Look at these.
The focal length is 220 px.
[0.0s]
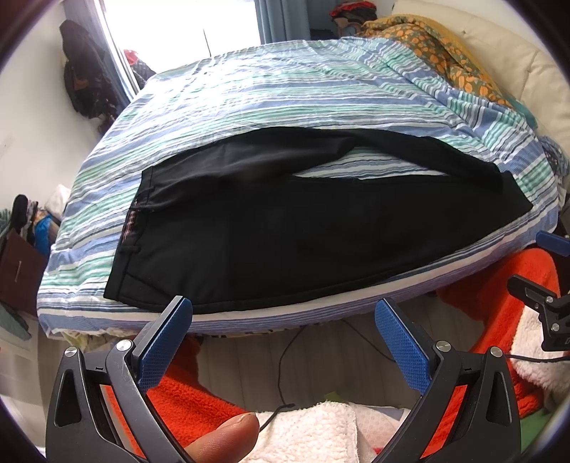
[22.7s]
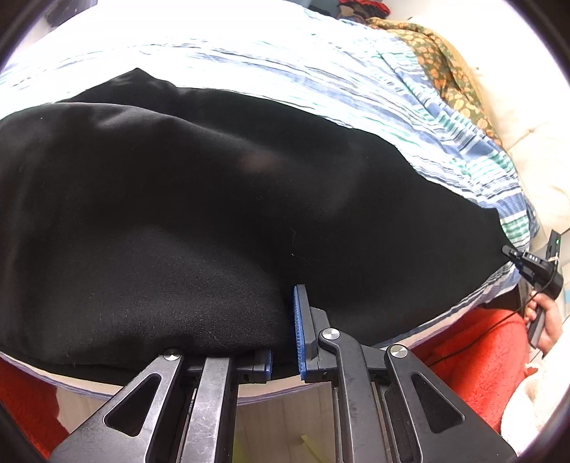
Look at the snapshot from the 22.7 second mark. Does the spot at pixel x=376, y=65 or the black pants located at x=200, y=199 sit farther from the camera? the spot at pixel x=376, y=65
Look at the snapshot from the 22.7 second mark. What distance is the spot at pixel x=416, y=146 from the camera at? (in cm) about 33.6 centimetres
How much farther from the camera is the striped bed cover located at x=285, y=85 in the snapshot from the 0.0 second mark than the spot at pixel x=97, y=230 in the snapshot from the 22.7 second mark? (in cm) 60.3 centimetres
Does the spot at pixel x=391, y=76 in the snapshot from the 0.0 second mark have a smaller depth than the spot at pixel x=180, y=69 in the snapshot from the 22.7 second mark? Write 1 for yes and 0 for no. 0
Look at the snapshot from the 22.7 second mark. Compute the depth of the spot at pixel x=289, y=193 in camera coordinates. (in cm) about 15.0 centimetres
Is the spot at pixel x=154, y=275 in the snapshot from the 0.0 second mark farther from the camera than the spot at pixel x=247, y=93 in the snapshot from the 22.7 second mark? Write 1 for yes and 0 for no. 1
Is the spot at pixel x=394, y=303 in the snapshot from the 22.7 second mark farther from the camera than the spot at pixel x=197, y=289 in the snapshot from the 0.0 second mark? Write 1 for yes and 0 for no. 0
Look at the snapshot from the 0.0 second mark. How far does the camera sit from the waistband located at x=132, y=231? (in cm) about 36.9 centimetres
